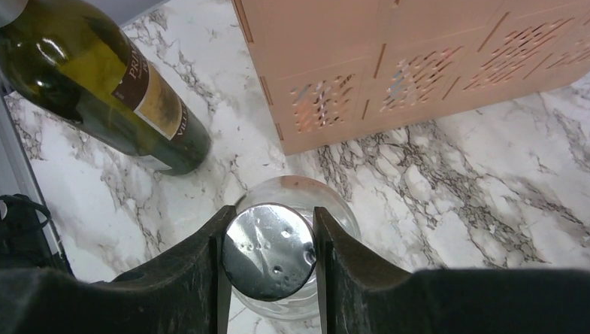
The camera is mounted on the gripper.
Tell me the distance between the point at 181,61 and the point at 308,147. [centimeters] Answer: 20 centimeters.
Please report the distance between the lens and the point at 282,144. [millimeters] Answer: 328 millimeters.
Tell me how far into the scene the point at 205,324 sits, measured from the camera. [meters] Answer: 0.09 meters.
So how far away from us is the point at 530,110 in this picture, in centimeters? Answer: 36 centimeters.
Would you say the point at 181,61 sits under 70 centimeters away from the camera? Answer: Yes.
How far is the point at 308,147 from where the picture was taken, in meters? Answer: 0.35 meters.
